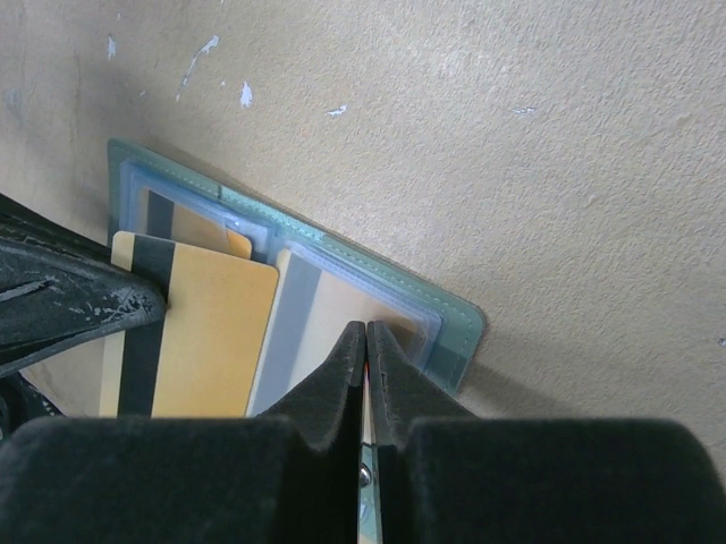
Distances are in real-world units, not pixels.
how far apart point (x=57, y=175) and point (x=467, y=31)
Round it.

0.20 metres

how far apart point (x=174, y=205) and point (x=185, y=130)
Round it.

0.03 metres

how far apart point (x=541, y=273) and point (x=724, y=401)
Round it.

0.05 metres

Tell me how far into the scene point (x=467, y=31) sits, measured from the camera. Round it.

0.12 metres

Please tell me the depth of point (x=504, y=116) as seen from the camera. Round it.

0.12 metres

